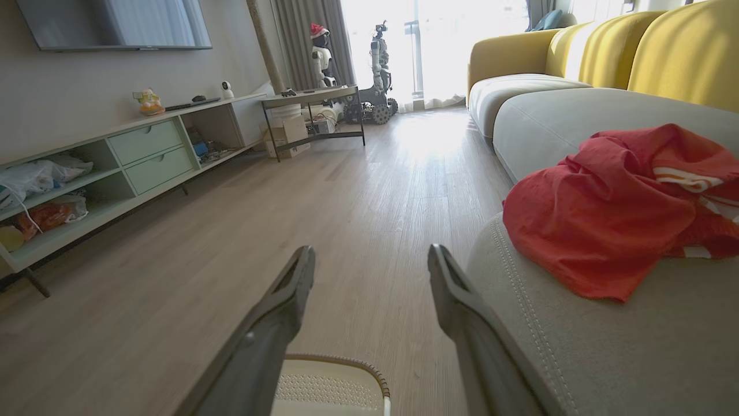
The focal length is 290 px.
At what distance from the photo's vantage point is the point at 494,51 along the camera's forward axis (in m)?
2.492

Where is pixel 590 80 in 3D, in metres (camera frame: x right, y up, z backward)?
(1.288, 0.733, -1.625)

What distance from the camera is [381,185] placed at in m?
1.596

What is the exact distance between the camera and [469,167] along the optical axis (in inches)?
64.91

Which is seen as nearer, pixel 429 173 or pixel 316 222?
pixel 316 222

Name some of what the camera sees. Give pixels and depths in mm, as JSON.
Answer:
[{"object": "small table", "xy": [316, 96], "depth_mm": 2159}, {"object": "seat", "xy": [607, 346], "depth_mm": 235}, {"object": "pale green low cabinet", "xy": [115, 167], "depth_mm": 1371}]

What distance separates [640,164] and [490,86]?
6.576 ft

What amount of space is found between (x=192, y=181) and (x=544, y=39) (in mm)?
3062

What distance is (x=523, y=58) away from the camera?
2.419 m

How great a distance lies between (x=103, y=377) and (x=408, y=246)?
0.931m

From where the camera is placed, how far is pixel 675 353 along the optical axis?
0.211 m

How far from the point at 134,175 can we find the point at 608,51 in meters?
2.534

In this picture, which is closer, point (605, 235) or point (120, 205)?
point (605, 235)

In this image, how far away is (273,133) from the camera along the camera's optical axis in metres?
2.369

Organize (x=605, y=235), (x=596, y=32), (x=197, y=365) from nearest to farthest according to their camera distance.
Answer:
(x=605, y=235) < (x=197, y=365) < (x=596, y=32)

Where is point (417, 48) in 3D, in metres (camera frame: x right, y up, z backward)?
(0.615, 1.958, -3.536)

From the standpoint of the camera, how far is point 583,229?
28.2 centimetres

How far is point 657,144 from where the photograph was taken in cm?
25.1
